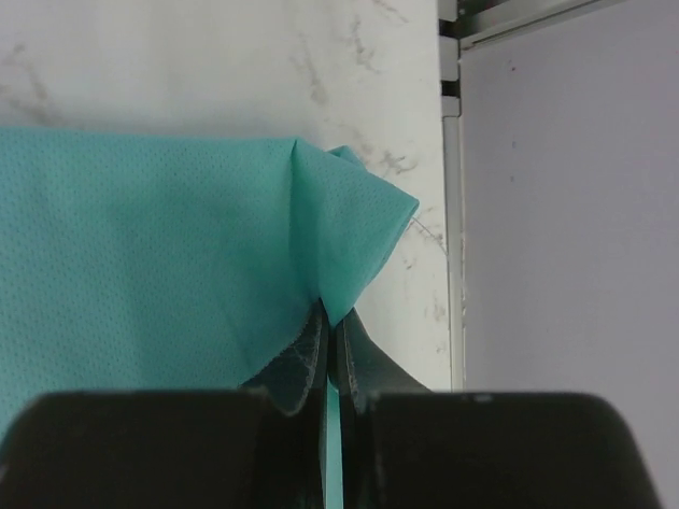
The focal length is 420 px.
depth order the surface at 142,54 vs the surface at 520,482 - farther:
the surface at 142,54
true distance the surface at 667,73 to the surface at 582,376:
15.2 cm
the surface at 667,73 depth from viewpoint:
17.9 cm
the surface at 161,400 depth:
3.4 cm
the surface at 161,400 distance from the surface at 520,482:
2.8 cm
